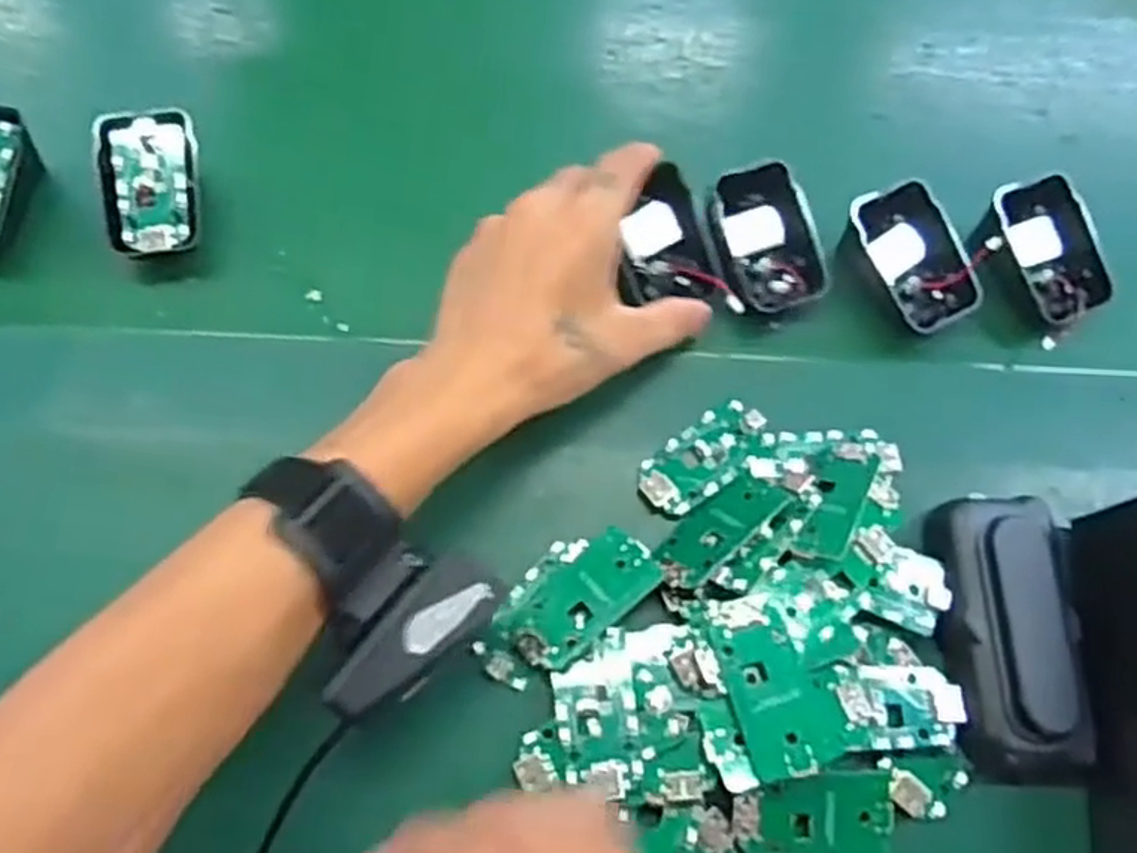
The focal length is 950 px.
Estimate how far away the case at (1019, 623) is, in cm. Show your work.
Edge pixels: (989, 499), (1028, 784)
Real span: about 11.6 cm
Apparent span = sqrt((1028 - 989)^2 + (784 - 499)^2) = 288 px
Distance from the camera = focal length * real span / apparent span = 950 * 11.6 / 288 = 38.3 cm
